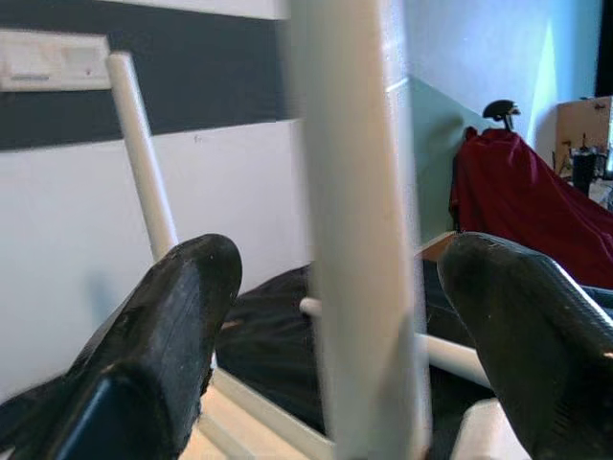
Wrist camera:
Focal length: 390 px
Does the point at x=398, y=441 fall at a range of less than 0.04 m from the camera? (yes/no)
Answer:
no
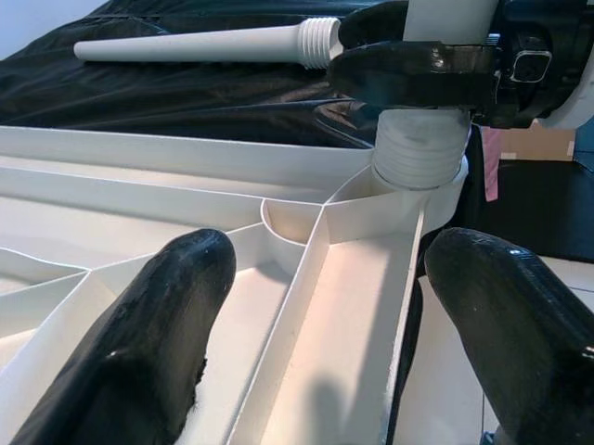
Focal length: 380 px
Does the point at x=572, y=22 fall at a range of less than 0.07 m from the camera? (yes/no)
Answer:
no
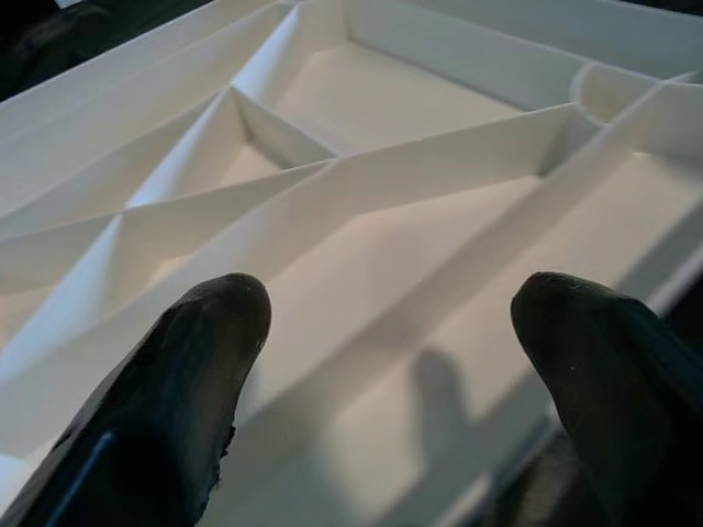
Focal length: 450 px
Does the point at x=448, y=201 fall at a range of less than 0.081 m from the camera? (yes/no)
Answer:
no
